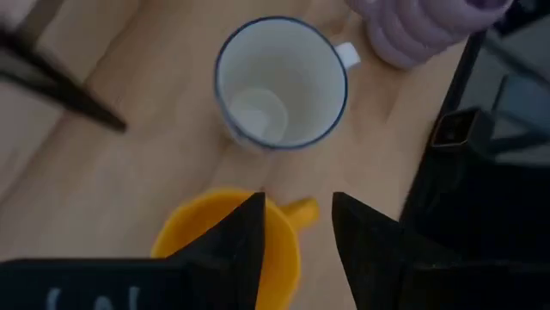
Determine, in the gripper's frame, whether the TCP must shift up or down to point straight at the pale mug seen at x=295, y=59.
up
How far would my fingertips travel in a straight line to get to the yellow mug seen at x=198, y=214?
0.091 meters
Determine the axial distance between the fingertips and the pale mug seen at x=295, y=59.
0.112 meters
